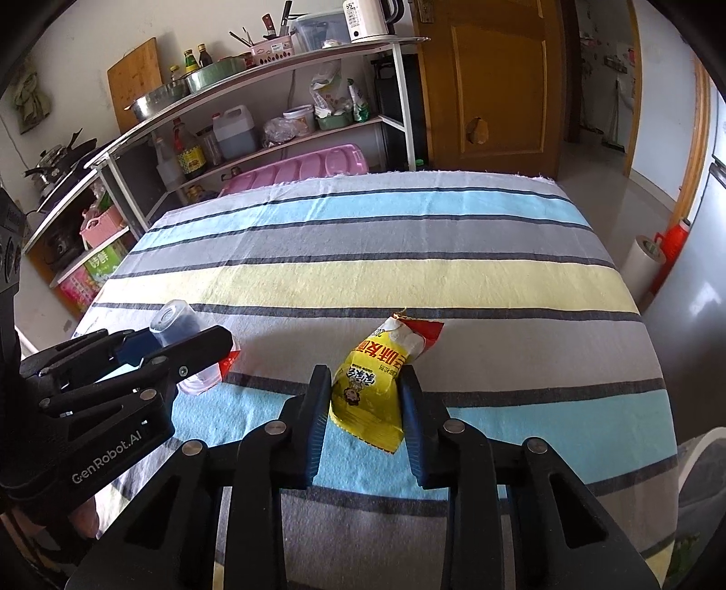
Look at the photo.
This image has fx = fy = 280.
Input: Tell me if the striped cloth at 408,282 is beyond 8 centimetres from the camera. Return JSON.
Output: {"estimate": true}
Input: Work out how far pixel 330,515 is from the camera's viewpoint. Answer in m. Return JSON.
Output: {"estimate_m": 0.10}
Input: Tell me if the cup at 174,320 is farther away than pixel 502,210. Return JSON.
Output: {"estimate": false}
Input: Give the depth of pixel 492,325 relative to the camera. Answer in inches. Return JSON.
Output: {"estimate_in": 6}
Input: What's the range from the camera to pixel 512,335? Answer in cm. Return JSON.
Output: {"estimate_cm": 14}
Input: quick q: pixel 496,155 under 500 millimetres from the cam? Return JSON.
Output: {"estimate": false}
